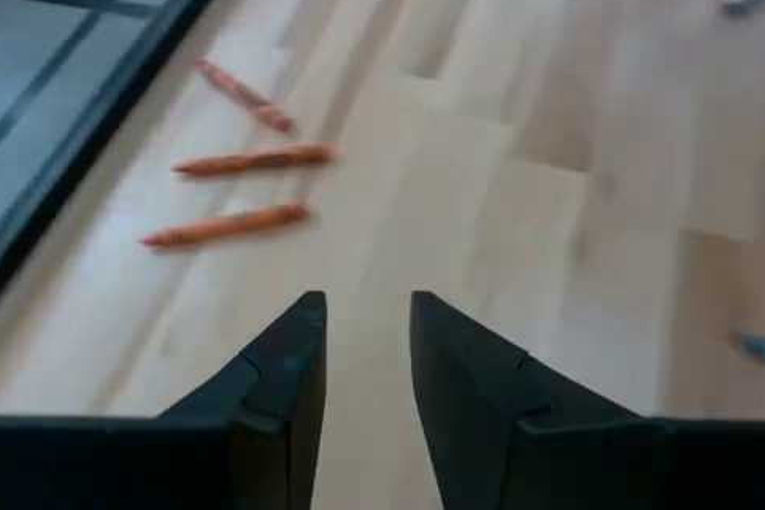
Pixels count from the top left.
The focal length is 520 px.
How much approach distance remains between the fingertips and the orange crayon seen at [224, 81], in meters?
It's 0.248 m.

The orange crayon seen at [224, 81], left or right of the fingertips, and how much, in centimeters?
Roughly 7.6 cm left.

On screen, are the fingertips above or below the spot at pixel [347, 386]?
In the image, the fingertips are above the spot at pixel [347, 386].

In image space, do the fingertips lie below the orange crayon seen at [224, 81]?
Yes.

